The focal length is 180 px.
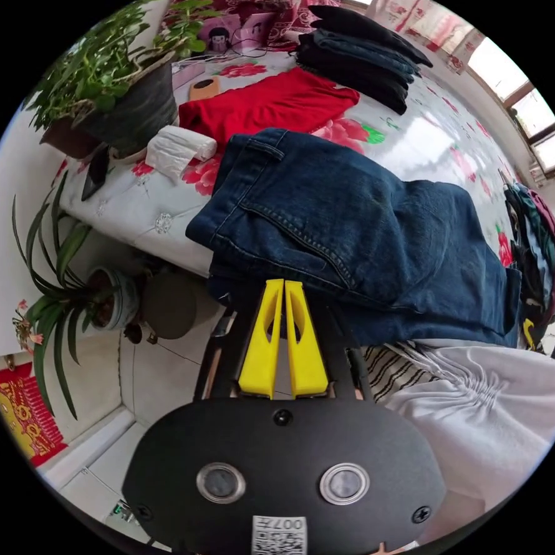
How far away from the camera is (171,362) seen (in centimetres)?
108.8

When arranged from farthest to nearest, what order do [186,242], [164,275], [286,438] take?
1. [164,275]
2. [186,242]
3. [286,438]

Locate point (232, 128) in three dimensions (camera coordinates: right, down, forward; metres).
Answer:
(-0.085, -0.272, 0.248)

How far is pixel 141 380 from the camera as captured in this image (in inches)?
41.15

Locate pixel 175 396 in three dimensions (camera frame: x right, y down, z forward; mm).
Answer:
(-817, 928, 1061)

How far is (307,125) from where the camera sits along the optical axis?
0.905 ft

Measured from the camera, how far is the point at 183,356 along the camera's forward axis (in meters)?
1.101

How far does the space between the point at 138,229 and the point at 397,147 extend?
23.57 inches

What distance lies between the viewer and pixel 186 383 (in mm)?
1084

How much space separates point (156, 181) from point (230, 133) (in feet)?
0.542

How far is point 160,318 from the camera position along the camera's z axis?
71.8cm

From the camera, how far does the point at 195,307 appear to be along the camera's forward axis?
2.466 ft

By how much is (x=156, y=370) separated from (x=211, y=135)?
151.5cm

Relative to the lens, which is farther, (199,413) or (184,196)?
(184,196)

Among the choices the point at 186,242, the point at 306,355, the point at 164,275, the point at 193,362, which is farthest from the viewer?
the point at 193,362

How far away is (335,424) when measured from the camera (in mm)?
42

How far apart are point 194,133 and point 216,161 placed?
3.11 inches

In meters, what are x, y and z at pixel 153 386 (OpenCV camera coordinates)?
(-1.016, 0.872, 1.053)

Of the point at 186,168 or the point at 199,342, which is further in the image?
the point at 199,342

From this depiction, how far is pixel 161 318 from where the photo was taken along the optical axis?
718 millimetres

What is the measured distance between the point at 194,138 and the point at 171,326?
75.8cm

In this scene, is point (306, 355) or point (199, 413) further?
point (306, 355)

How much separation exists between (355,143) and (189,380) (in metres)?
1.555
